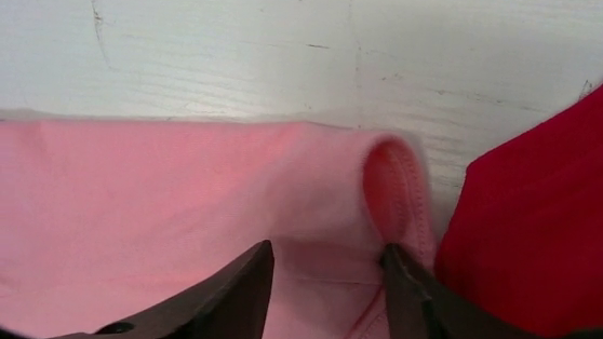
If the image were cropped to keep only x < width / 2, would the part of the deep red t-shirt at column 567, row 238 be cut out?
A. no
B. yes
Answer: B.
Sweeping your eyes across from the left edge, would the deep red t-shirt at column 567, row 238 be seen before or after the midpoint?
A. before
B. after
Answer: B.
